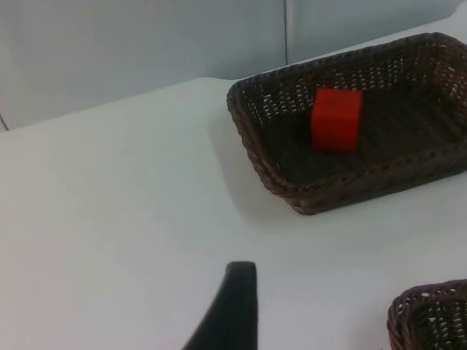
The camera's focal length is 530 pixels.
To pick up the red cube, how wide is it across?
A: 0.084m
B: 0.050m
B
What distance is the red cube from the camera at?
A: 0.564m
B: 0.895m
A
